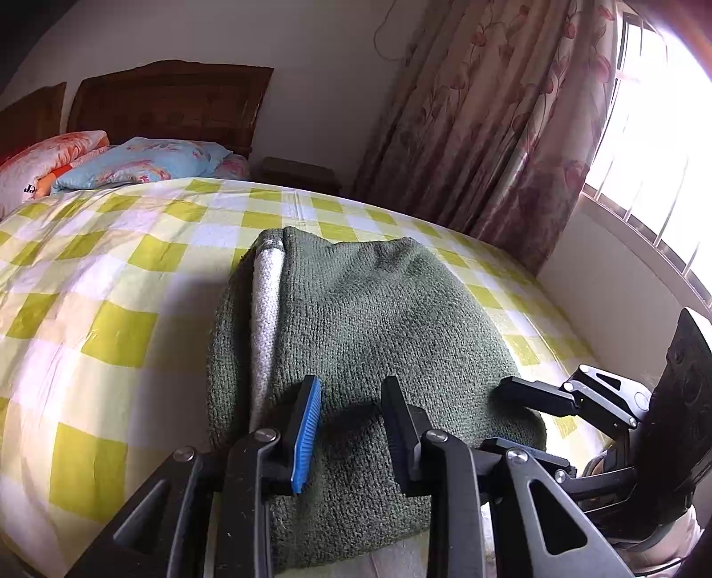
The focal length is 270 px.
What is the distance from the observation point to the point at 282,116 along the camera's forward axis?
52.91 inches

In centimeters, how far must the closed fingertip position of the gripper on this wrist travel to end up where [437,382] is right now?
5.0

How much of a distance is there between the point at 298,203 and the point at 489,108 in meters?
0.742

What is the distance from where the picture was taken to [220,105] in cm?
111.0

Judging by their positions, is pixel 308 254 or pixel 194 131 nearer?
pixel 308 254

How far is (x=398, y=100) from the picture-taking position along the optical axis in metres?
1.178

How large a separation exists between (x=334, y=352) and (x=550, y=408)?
0.141 m

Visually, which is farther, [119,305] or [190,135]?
[190,135]

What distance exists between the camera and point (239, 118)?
1.205 m

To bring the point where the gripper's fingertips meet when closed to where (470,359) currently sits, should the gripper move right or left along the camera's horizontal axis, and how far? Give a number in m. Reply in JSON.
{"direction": "right", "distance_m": 0.075}

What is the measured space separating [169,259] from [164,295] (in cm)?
5.5

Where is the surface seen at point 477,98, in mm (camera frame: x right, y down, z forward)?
(442, -740, 667)

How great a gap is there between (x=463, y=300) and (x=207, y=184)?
1.442 feet

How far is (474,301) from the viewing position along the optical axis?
0.207 metres

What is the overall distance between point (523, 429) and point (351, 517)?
11.1 centimetres

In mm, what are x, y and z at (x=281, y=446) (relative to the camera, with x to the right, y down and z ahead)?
(-22, 42, 75)

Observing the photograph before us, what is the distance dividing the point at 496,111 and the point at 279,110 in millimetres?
1300

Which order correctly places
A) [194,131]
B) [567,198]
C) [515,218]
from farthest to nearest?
1. [194,131]
2. [515,218]
3. [567,198]

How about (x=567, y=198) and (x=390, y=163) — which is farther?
(x=390, y=163)

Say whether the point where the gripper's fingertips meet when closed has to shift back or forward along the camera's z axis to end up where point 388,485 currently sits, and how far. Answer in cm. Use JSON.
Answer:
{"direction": "back", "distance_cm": 3.4}

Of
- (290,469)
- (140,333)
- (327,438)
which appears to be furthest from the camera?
(140,333)

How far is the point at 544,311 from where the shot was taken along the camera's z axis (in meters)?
0.469

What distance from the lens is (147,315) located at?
6.88 inches

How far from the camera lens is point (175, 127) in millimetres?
1090

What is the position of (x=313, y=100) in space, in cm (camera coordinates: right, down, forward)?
(-23.2, -129.3, 130.9)

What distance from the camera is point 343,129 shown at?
1.478 m

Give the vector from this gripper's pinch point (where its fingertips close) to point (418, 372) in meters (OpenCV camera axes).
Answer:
(0.037, 0.000, 0.014)
